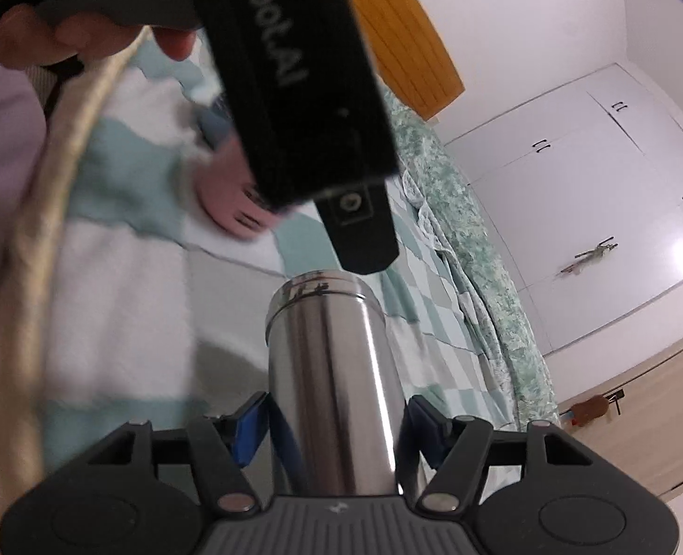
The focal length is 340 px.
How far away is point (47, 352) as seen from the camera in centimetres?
10.3

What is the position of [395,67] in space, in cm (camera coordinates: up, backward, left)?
(119.7, -169.4, -30.2)

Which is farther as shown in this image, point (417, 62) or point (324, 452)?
point (417, 62)

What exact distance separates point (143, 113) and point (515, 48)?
2448mm

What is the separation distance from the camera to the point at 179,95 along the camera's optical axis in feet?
0.911

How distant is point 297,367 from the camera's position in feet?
0.387

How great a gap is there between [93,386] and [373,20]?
1.879 meters

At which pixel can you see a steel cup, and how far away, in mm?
[335,364], 115 mm

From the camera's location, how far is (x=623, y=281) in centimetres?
154.8

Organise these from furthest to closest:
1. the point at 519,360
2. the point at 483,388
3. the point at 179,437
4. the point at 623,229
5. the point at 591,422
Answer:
the point at 623,229 > the point at 591,422 > the point at 519,360 > the point at 483,388 > the point at 179,437

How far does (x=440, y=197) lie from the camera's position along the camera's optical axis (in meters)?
1.170

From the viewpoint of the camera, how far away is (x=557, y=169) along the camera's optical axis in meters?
1.930

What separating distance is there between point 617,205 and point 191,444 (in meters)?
2.432

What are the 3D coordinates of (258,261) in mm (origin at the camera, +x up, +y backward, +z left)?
(13, -267, 64)

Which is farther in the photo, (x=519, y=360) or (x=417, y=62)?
(x=417, y=62)

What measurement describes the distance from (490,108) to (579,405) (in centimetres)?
208.3

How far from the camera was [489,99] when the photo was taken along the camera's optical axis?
2.120m

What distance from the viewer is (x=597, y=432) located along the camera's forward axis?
55.70 inches
